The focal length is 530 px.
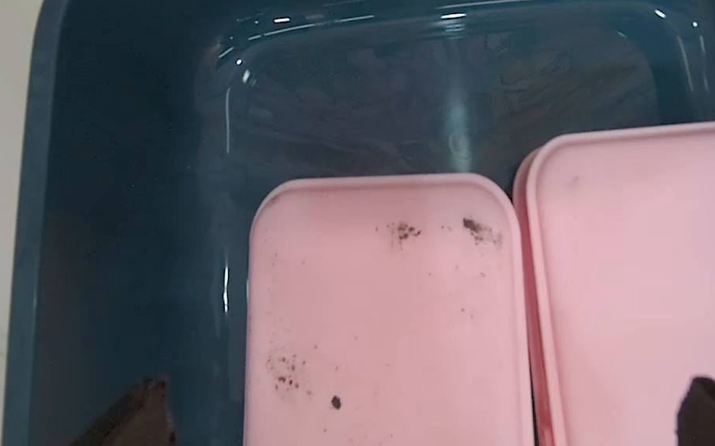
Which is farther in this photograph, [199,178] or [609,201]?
[199,178]

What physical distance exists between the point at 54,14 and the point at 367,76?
4.20 inches

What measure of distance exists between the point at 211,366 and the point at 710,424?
175 mm

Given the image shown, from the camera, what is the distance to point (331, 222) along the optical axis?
18.6cm

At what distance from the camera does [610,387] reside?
173 mm

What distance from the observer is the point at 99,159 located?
0.594ft

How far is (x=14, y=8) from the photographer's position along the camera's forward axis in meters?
0.239

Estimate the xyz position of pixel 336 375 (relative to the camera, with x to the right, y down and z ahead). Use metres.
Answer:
(-0.005, 0.044, 0.183)

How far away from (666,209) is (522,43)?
0.270 feet

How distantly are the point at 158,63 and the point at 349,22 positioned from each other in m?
0.075

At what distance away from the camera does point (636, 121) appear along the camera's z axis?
196 mm

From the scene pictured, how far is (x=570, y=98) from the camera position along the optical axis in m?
0.200

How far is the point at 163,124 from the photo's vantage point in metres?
0.211

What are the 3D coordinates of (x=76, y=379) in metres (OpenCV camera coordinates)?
(-0.076, 0.038, 0.170)

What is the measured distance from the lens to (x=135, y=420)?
0.324 ft

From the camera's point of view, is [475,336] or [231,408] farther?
[231,408]

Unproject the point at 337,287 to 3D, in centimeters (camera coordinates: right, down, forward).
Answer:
(-0.6, 1.8, 18.5)

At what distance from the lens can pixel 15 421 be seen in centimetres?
15.7

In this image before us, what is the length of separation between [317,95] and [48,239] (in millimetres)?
101

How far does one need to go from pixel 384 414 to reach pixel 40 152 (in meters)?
0.124
